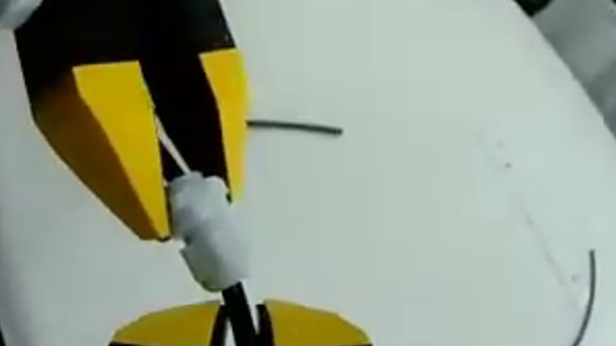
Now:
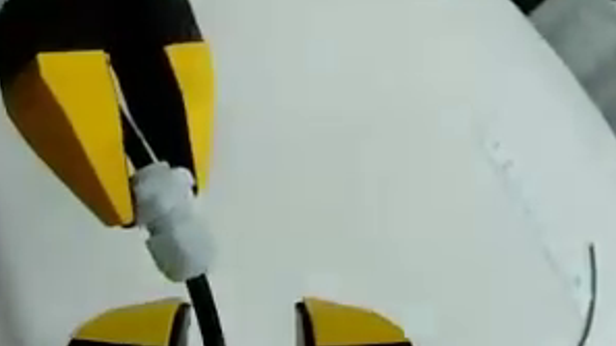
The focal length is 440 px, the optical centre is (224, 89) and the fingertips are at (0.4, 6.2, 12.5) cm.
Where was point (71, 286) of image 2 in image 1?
[85, 286]
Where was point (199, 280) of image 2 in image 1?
[235, 289]
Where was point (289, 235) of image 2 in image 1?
[301, 236]
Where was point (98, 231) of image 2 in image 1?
[127, 239]
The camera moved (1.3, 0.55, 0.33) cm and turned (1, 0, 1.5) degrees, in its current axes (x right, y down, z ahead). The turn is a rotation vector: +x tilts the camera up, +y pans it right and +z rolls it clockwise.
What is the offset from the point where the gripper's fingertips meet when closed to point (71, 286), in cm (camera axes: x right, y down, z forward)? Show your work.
Same point in image 1: (85, 286)
Lens distortion: too large to triangulate
Depth ≈ 25.9 cm
Right of the camera ≈ -10.2 cm
Down from the camera ≈ 13.1 cm
From the fingertips = (right, down, depth) − fingertips = (-10.2, 13.1, 25.9) − (0.4, 6.2, 12.5) = (-10.6, 6.9, 13.4) cm
Between the fingers? no
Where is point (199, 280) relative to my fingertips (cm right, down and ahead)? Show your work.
Same point in image 1: (235, 289)
Lens distortion: too large to triangulate
Depth ≈ 11.5 cm
Right of the camera ≈ -0.7 cm
Down from the camera ≈ 5.3 cm
From the fingertips = (right, down, depth) − fingertips = (-0.7, 5.3, 11.5) − (0.4, 6.2, 12.5) = (-1.1, -0.9, -1.0) cm
Between the fingers? yes
